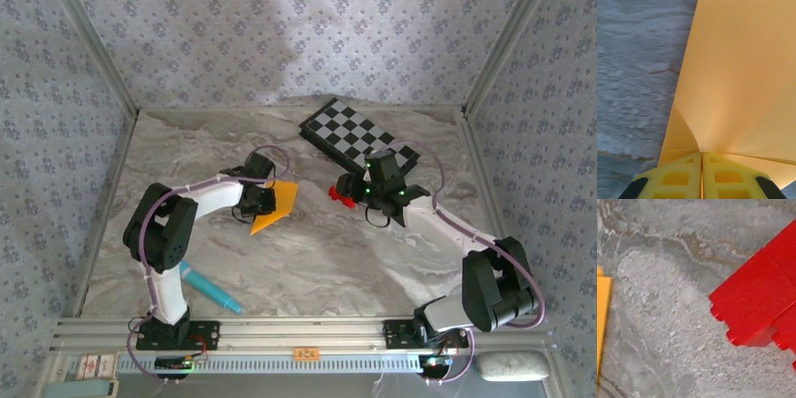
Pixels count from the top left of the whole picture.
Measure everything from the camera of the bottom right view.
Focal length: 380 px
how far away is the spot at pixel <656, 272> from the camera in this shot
I'd estimate 25.5 centimetres.
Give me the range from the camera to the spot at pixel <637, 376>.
About 25.1 centimetres.
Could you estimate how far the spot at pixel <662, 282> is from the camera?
Approximately 25.1 centimetres.
